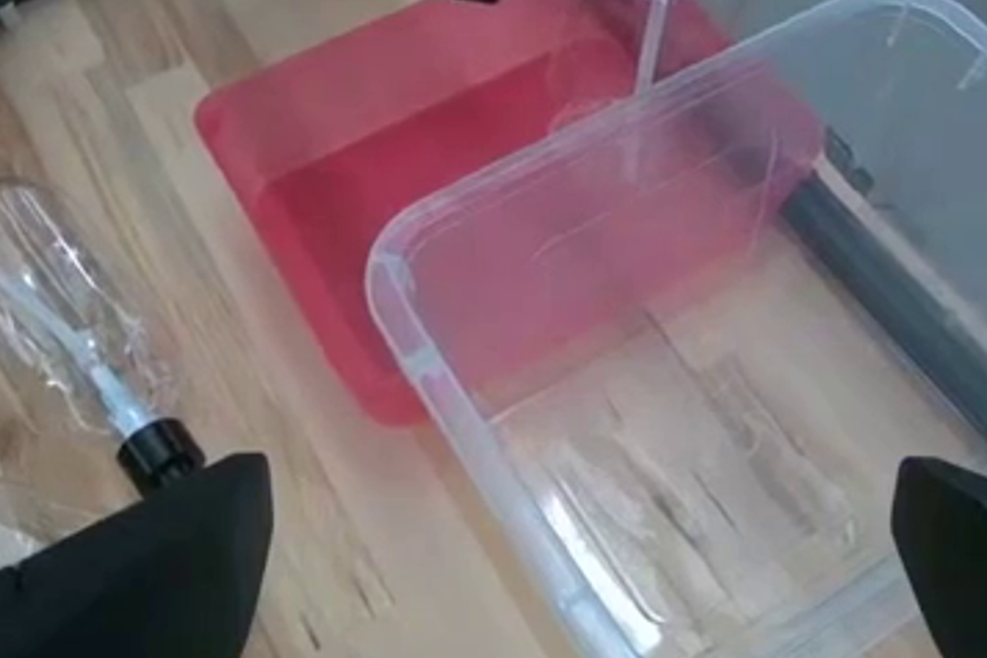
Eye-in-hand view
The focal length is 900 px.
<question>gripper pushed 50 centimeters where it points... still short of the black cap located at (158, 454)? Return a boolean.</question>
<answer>False</answer>
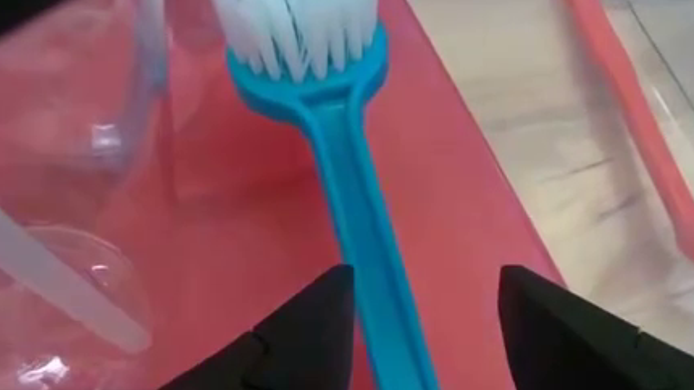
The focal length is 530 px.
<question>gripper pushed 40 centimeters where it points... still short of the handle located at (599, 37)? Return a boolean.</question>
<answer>False</answer>
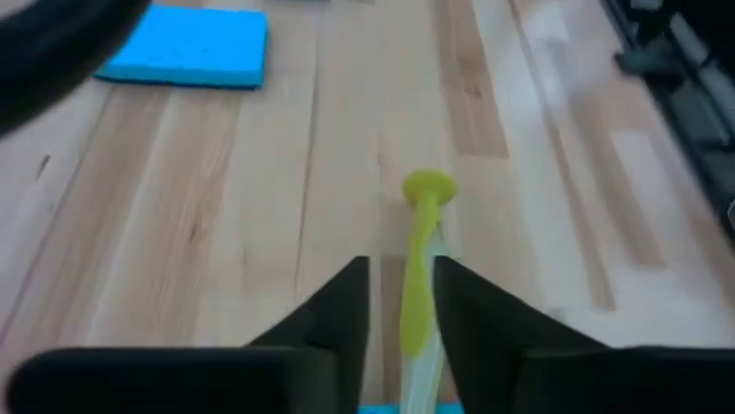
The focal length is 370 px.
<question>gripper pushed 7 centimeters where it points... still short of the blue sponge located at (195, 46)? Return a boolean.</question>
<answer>True</answer>
